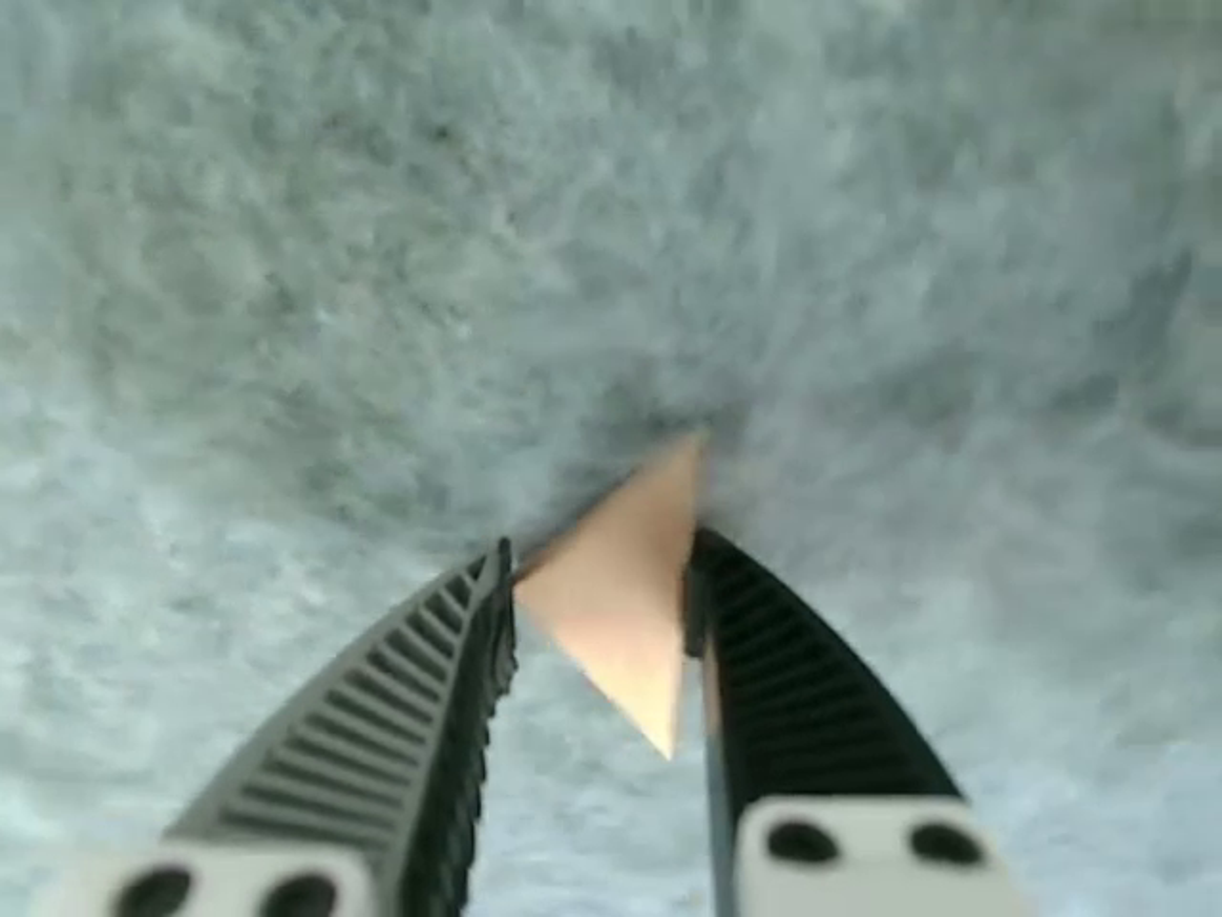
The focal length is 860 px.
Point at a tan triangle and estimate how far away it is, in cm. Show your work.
Pixel: (623, 593)
Edge pixels: (517, 579), (682, 595)
Span in the image = sqrt((682 - 517)**2 + (595 - 579)**2) = 166 px
Actual span ~ 2.3 cm
Distance from the camera = focal length * actual span / span in the image = 860 * 2.3 / 166 = 11.9 cm
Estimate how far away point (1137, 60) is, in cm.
9.7
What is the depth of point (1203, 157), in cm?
10.3
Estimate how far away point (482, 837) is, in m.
0.148
